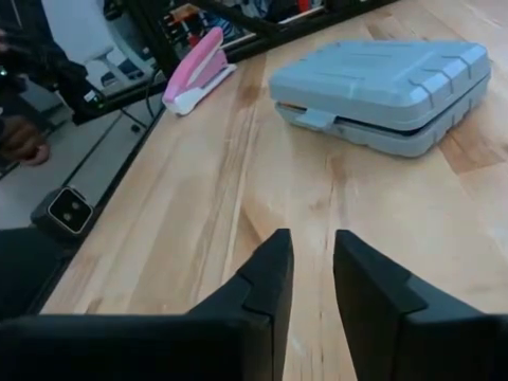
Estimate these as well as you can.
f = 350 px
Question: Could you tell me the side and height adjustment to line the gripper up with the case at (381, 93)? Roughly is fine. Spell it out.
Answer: sixty millimetres to the right, then thirty-one millimetres up

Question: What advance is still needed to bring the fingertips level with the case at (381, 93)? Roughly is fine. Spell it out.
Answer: one hundred eighty-four millimetres

